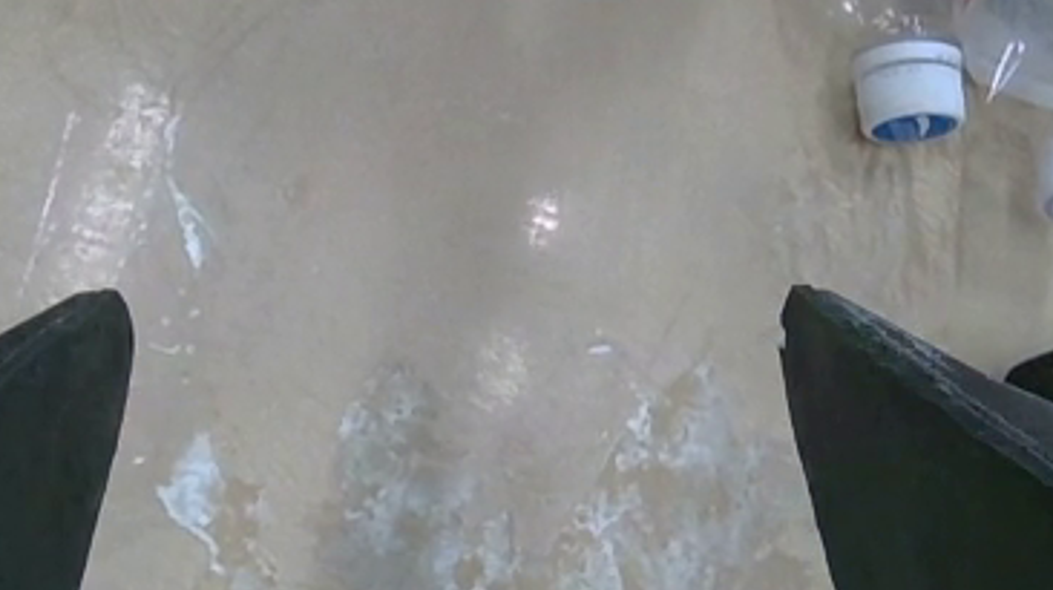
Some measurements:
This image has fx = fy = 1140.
which way must the white cap at (910, 79) travel sideways to end up centred in the photo? Answer: Left
Is the white cap at (910, 79) narrow enough for a 5 centimetres grip? Write 1 for yes and 0 for no. Answer: 1
